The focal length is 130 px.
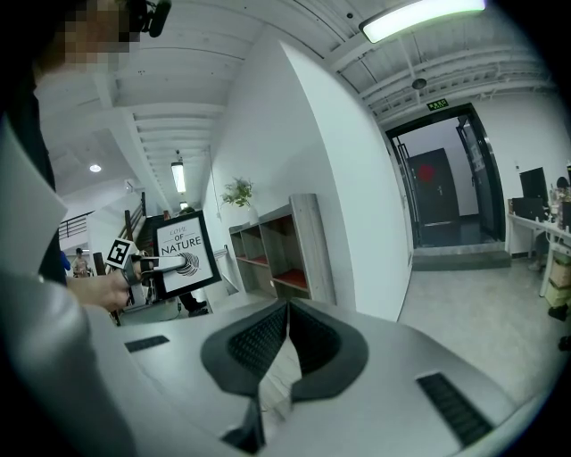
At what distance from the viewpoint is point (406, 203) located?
6.227 ft

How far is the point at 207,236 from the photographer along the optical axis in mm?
320

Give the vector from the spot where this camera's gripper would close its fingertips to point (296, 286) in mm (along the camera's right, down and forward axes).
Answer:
(42, 163, 387)

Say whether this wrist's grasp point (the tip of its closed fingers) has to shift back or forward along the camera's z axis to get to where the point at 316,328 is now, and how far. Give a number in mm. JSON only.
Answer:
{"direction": "back", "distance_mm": 33}

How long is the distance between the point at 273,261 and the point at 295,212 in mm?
316

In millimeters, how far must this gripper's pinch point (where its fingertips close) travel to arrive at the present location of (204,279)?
262

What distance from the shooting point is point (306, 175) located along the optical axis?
0.51m

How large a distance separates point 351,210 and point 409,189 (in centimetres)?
274.8

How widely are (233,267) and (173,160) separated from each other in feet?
7.32

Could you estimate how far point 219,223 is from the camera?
2.06 metres

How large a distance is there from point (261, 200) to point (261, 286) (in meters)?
0.75

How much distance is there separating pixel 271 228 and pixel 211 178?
207.5cm

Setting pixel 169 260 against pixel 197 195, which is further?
pixel 197 195

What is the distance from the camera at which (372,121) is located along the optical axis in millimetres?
1120

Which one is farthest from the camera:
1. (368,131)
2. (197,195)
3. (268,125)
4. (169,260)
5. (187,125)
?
(197,195)

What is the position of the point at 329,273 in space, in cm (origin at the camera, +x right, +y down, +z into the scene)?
(16.4, 16.7, 49.8)

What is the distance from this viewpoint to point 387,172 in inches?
39.97

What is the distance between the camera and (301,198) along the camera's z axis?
17.52 inches

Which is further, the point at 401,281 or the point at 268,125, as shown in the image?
the point at 401,281

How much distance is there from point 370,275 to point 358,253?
174mm

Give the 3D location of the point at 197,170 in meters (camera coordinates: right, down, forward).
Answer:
(-1.975, -1.333, 2.486)

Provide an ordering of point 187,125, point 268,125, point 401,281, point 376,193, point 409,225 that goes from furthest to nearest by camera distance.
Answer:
1. point 409,225
2. point 187,125
3. point 401,281
4. point 376,193
5. point 268,125

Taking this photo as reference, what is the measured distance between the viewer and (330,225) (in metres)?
0.47

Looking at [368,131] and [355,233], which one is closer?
[355,233]

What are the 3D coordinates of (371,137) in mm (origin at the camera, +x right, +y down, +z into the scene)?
(719, -804, 905)

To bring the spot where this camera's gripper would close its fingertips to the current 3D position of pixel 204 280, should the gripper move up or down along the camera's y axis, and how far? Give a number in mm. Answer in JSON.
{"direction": "down", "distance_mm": 65}

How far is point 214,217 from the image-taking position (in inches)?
89.90
